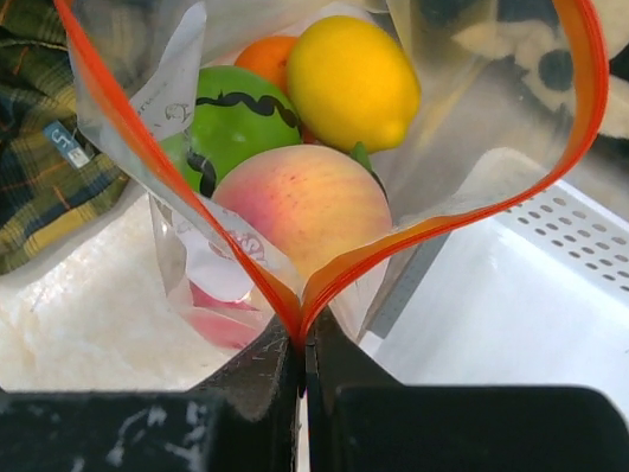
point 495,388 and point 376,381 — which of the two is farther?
point 376,381

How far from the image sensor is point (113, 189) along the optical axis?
0.35 metres

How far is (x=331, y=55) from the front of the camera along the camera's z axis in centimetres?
25.4

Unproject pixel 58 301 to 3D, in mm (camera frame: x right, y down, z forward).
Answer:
(-188, 48, 340)

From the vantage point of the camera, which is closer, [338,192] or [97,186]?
[338,192]

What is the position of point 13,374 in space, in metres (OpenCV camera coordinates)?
(-0.215, 0.099, 0.329)

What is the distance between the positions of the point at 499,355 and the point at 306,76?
24.3 centimetres

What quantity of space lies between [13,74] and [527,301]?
40.9 cm

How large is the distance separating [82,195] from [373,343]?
0.24 m

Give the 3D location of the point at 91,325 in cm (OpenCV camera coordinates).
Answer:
(-16.3, 6.5, 33.7)

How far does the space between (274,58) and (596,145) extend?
0.912 feet

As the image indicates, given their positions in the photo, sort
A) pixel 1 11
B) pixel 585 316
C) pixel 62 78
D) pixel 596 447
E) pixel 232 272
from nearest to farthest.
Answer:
1. pixel 596 447
2. pixel 232 272
3. pixel 1 11
4. pixel 62 78
5. pixel 585 316

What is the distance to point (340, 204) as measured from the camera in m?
0.19

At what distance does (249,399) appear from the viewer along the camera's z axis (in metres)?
0.07

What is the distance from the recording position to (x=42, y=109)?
33.1 centimetres

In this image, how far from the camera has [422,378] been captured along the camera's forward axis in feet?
1.10

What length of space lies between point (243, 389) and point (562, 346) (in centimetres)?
34.1

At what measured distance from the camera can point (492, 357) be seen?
0.34 meters

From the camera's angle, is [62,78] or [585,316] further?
[585,316]

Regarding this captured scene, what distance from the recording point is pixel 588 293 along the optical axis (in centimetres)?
35.4

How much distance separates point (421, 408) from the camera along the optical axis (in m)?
0.03

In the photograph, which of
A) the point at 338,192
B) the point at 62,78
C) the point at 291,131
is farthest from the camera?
the point at 62,78

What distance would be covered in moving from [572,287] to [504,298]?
56 millimetres
